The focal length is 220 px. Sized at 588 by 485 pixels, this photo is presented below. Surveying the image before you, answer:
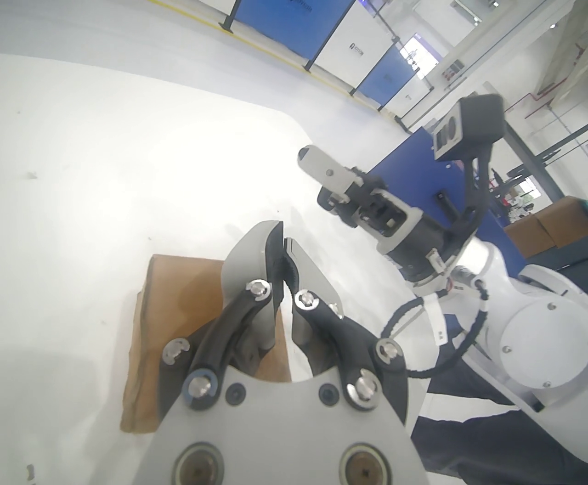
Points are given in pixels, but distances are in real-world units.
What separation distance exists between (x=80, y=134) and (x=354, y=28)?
4053mm

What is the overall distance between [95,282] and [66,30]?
2073mm

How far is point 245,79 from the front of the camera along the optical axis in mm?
2041

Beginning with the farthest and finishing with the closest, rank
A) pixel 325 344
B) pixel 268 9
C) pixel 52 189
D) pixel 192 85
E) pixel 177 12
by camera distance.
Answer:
1. pixel 268 9
2. pixel 177 12
3. pixel 192 85
4. pixel 52 189
5. pixel 325 344

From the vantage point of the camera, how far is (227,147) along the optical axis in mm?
335

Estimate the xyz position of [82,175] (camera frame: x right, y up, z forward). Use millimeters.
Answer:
(-187, 61, 193)

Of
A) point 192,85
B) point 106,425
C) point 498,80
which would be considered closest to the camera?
point 106,425

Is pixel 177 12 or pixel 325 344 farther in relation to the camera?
pixel 177 12

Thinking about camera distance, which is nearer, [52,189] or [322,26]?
[52,189]

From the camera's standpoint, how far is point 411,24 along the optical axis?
14.620ft

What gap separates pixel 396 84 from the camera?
4082 mm

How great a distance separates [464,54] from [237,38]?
15.262ft

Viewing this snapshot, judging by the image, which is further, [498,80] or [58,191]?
[498,80]

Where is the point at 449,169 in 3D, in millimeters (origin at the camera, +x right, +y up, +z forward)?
(326, 144, 427)

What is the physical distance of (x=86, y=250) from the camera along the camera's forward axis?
0.550 ft

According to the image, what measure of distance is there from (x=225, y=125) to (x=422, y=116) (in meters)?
6.057

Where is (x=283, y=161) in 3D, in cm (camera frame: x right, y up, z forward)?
(-0.5, 14.8, 40.6)

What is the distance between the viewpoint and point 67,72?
0.233 metres

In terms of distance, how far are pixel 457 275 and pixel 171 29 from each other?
2.706 m

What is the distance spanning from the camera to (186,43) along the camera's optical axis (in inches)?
70.53

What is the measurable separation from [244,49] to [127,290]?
122.17 inches

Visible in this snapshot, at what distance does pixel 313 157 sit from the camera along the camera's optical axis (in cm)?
17.5

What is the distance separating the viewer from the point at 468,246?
0.586 feet
